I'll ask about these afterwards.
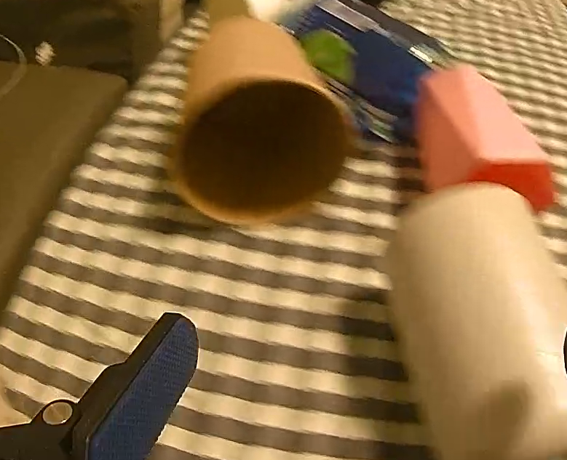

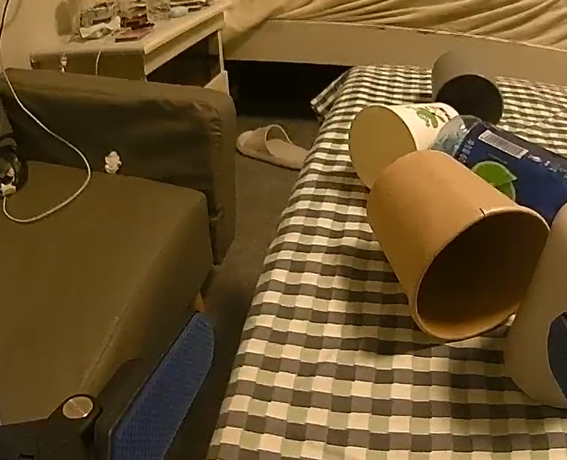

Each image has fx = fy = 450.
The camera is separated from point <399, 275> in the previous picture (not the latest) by one hundred sixty-eight millimetres.
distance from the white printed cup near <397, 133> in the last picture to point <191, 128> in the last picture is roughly four hundred eighty-two millimetres
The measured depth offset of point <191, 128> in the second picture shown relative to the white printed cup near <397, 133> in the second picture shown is four hundred eight millimetres.
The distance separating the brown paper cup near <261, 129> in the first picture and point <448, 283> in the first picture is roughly one hundred sixty-three millimetres.
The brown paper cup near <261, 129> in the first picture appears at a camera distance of two hundred seventy-one millimetres.
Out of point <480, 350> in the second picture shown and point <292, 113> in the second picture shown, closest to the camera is point <480, 350> in the second picture shown.
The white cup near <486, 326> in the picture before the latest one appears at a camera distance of one hundred thirty-four millimetres.
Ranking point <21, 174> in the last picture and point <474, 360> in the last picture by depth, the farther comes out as point <21, 174> in the last picture.
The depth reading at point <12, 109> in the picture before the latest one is six hundred forty millimetres.
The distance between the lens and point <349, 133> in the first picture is two hundred three millimetres.
